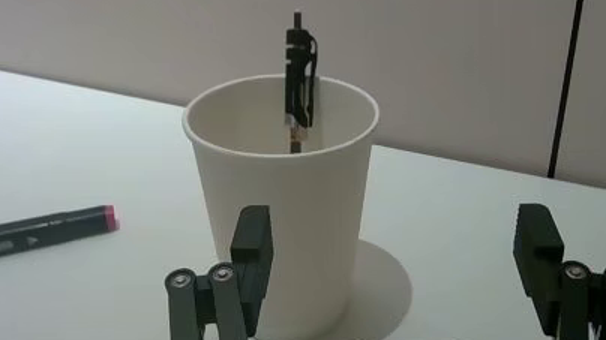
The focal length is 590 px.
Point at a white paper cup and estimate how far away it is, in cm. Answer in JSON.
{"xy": [312, 187], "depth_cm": 24.1}
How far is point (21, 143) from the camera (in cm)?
47.0
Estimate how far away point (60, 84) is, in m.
0.582
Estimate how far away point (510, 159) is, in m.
0.448
